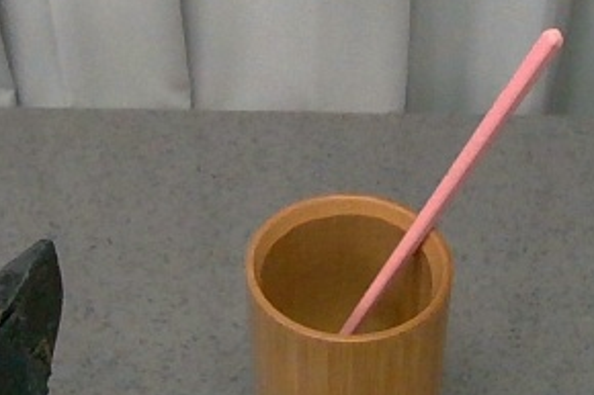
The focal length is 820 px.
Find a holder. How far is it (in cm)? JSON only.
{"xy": [349, 373], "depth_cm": 29.6}
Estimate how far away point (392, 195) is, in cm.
55.4
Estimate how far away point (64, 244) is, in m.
0.51
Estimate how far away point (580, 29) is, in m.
0.67
